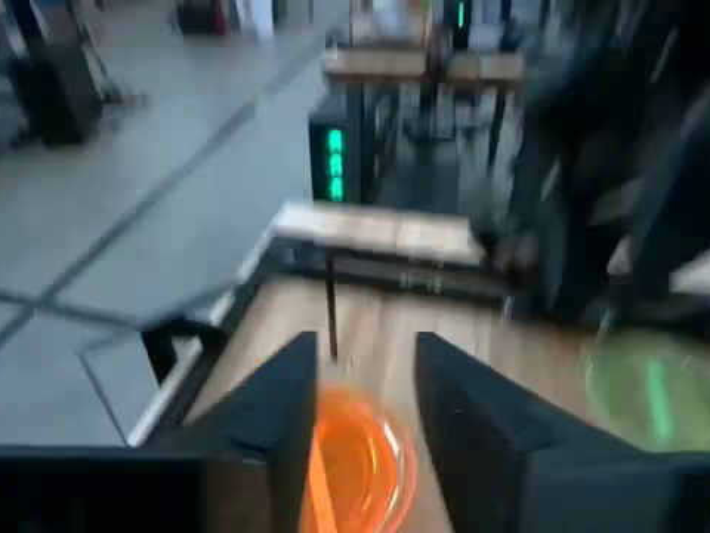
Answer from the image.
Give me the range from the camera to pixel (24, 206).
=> Roughly 2.459 meters from the viewpoint.
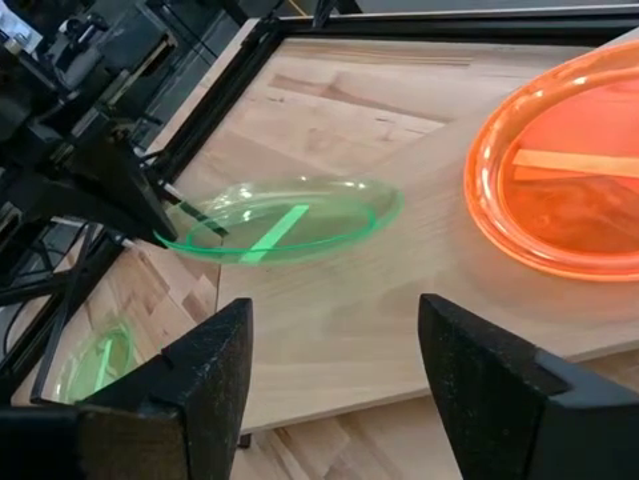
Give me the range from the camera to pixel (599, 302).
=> Roughly 0.230 meters from the viewpoint.
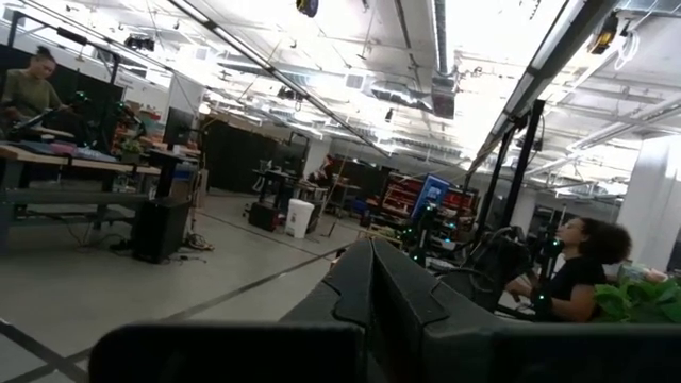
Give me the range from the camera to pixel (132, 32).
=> Roughly 5.320 meters from the viewpoint.
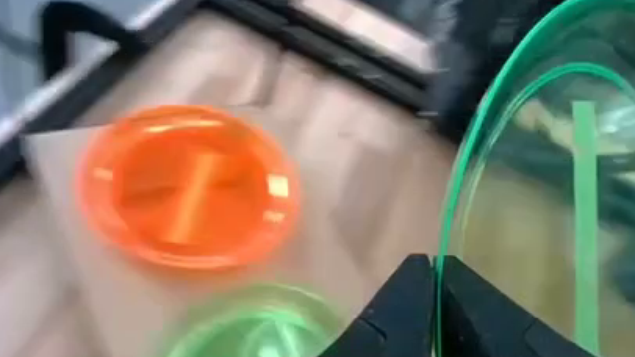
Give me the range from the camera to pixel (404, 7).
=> Roughly 2.223 meters from the viewpoint.
